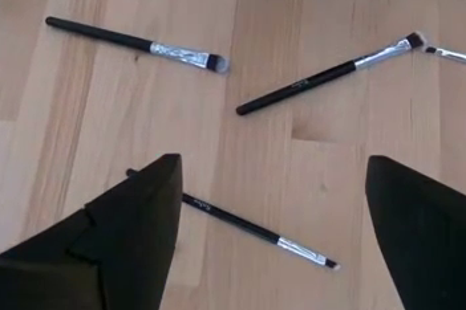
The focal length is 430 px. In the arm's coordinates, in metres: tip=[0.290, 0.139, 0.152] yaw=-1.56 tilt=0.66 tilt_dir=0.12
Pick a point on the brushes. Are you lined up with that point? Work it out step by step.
Brushes: at (159, 47)
Where the gripper would land if lowered straight down: (277, 207)
Offset right in the image ≈ -0.078 m
Offset up in the image ≈ 0.108 m
Image right, in the arm's axes = (cos(yaw), sin(yaw)) = (cos(-1.56), sin(-1.56)) = (0.011, -1.000)
Image up, in the arm's axes = (-sin(yaw), cos(yaw)) = (1.000, 0.011)
Move = offset right × image right + offset up × image up = -0.078 × (0.011, -1.000) + 0.108 × (1.000, 0.011) = (0.107, 0.079) m
Goal = tip + move = (0.290, 0.139) + (0.107, 0.079) = (0.397, 0.218) m
Length of the move = √(0.107² + 0.079²) = 0.133 m
Lined up (within 0.02 m)? 0.133 ≥ 0.02, so no
